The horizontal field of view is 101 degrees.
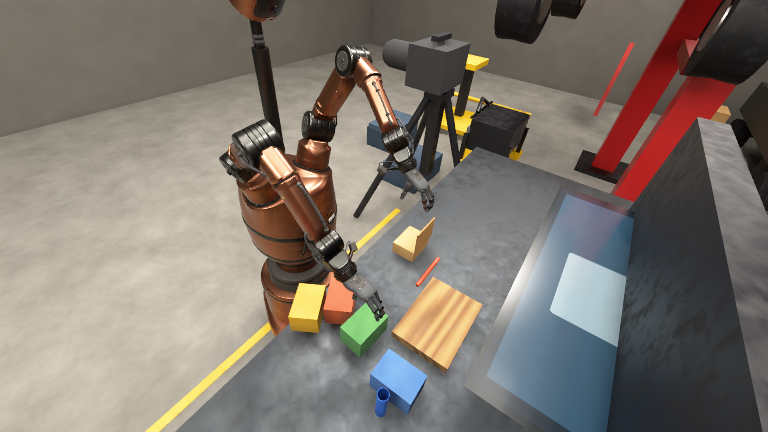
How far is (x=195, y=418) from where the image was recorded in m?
0.83

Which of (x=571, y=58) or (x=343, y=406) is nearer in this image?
(x=343, y=406)

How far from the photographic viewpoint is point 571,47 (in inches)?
207.93

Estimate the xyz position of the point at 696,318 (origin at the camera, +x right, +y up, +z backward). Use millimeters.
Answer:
(423, -139, -428)

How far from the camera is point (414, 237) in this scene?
1318 millimetres

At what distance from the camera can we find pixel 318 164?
1.27 meters

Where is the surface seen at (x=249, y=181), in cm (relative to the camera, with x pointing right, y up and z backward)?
(-45.1, 11.6, -106.0)

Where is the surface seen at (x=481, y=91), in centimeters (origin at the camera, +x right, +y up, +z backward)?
(165.7, 211.5, -537.1)

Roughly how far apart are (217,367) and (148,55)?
4282 mm

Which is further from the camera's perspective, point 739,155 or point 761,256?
point 739,155

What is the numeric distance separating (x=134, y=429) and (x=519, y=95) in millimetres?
6007

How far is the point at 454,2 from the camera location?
594.9 centimetres

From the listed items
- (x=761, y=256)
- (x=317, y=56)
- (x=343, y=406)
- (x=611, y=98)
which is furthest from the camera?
(x=317, y=56)

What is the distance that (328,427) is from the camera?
2.733 ft

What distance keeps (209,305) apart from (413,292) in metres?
1.48

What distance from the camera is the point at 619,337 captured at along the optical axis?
0.63m

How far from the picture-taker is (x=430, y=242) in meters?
1.38

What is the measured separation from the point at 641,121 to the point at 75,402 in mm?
4695

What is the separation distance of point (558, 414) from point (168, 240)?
2667 mm

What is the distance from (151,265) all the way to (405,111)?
352.8cm

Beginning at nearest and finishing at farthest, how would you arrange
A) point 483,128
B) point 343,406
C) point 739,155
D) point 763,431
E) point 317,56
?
point 763,431 < point 739,155 < point 343,406 < point 483,128 < point 317,56

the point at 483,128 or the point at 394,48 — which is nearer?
the point at 394,48

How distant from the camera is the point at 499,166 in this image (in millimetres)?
1910
